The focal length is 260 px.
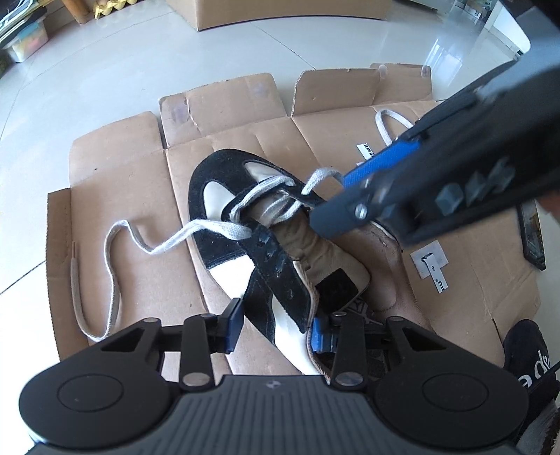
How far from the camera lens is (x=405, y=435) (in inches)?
1.48

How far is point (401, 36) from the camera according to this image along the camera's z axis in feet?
1.558

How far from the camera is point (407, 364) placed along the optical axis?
60 mm

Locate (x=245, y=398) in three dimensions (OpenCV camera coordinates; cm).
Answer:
(-0.6, 3.6, 5.2)

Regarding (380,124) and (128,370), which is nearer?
(128,370)

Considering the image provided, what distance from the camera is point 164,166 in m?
0.252

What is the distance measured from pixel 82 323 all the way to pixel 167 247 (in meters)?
0.112

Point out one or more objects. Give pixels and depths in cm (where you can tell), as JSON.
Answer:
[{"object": "plastic bin", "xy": [25, 46]}, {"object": "white tag", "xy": [430, 265], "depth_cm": 23.4}, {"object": "dark phone", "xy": [532, 238]}, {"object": "white lace", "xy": [196, 229]}]

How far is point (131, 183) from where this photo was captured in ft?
0.792

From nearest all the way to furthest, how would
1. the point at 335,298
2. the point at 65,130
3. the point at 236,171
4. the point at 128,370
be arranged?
the point at 128,370 → the point at 335,298 → the point at 236,171 → the point at 65,130

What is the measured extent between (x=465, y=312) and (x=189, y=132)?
1.196 ft

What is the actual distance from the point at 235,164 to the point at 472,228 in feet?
0.953

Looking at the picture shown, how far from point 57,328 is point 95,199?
0.463 ft

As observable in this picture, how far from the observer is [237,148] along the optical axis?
0.267 metres

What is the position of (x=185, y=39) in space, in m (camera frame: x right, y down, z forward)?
(-0.171, -0.396, 0.374)

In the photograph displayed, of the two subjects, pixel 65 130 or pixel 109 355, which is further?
pixel 65 130

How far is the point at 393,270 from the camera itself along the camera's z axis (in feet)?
0.528

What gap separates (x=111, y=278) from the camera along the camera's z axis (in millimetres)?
200
